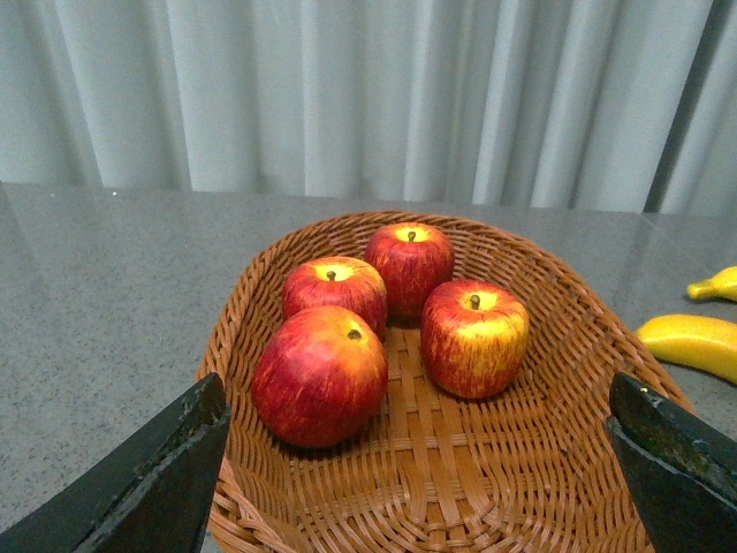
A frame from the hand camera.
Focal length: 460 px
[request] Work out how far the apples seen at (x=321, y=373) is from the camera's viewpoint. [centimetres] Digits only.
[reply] 22
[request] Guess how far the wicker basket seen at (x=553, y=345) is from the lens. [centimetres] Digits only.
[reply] 32
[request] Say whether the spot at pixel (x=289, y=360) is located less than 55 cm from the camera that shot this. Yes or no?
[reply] Yes.
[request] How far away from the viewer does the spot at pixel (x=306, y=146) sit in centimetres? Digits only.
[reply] 62
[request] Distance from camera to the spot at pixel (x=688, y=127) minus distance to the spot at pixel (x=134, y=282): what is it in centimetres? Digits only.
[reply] 17
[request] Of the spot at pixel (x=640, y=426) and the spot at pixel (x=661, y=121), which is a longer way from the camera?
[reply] spot at pixel (x=661, y=121)
